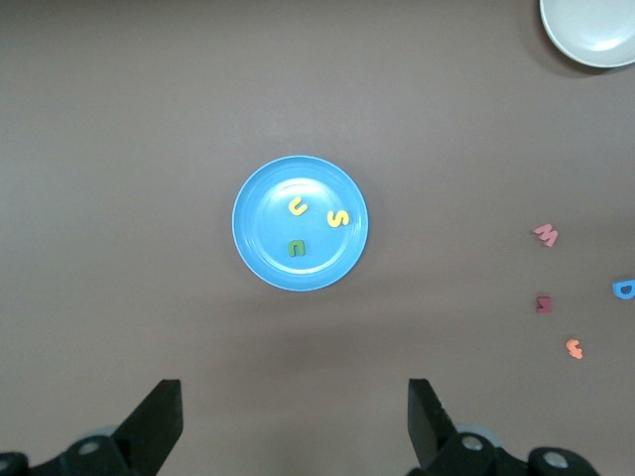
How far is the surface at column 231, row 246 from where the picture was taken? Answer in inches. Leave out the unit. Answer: 23.0
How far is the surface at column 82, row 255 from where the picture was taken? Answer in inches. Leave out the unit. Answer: 23.0
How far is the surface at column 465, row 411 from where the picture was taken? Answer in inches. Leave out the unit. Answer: 24.1
